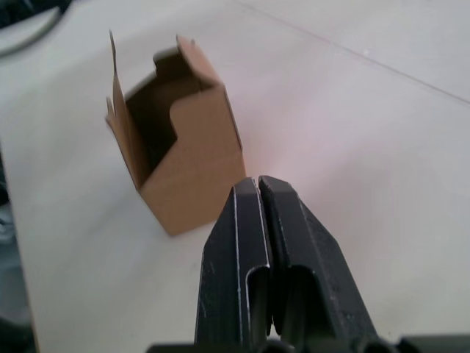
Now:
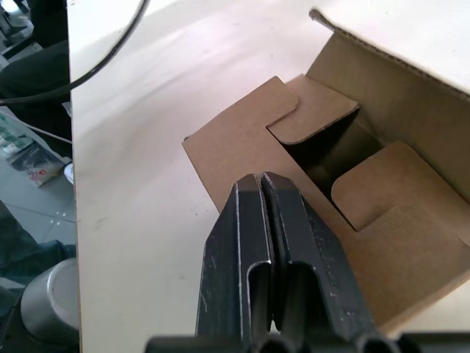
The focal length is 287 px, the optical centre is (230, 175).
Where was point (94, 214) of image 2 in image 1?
[33, 210]
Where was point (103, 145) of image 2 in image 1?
[37, 161]
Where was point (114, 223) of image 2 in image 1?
[51, 213]
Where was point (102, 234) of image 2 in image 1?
[42, 222]
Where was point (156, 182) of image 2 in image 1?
[83, 180]
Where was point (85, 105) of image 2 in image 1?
[17, 134]
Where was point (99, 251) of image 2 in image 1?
[40, 233]
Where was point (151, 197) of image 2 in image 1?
[80, 190]
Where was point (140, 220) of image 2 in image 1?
[72, 207]
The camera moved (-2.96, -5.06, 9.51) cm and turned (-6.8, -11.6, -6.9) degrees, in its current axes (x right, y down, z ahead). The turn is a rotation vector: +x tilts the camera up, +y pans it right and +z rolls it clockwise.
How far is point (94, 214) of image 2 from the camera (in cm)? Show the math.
Same point in image 1: (33, 210)
Lens distortion: small
Without the rotation = (33, 210) rotated by (6.8, 11.6, 6.9) degrees = (109, 156)
Parallax in y = 156 - 214 = -58 px
Pixels from centre = 156 - 175 = -19 px
Depth = (focal length * move down - pixels from centre * move ahead) / parallax = (287 * (-5.06) - (-19) * 9.51) / (-58) = (-1452.22 - (-180.69)) / (-58) = -1271.53 / (-58) = 21.9 cm
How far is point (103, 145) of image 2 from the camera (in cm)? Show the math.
Same point in image 1: (37, 161)
Lens distortion: small
Without the rotation = (37, 161) rotated by (6.8, 11.6, 6.9) degrees = (114, 112)
Parallax in y = 112 - 145 = -33 px
Pixels from centre = 112 - 175 = -63 px
Depth = (focal length * move down - pixels from centre * move ahead) / parallax = (287 * (-5.06) - (-63) * 9.51) / (-33) = (-1452.22 - (-599.13)) / (-33) = -853.09 / (-33) = 25.9 cm
